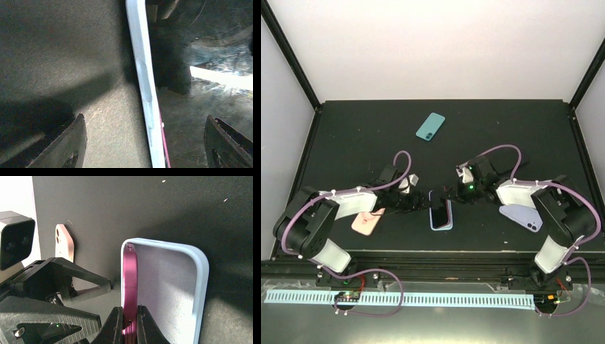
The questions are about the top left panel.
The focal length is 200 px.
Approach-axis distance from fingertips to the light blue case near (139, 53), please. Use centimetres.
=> 2.4 centimetres
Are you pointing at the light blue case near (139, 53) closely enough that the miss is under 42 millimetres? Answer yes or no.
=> yes
